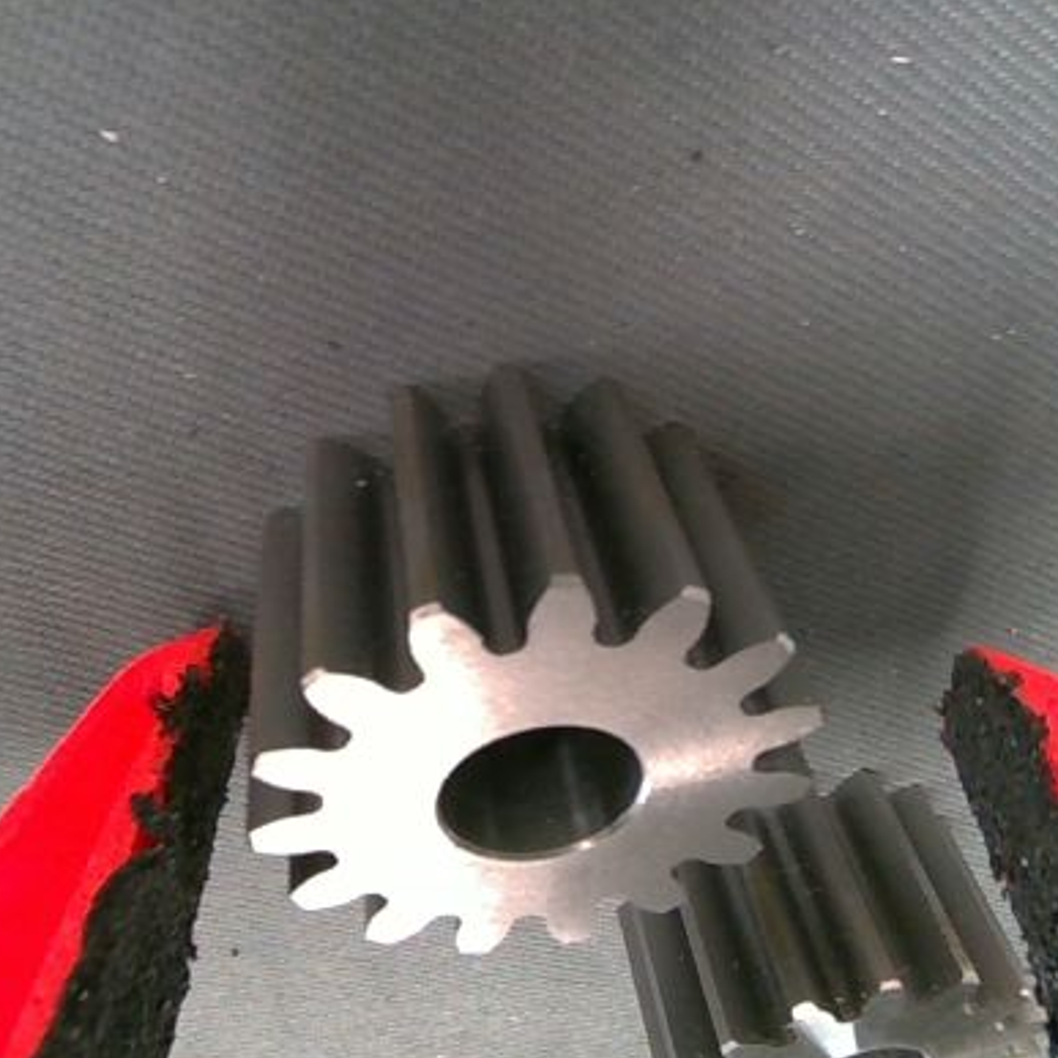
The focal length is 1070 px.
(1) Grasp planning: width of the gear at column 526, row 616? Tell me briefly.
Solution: Probably around 3.7 centimeters.
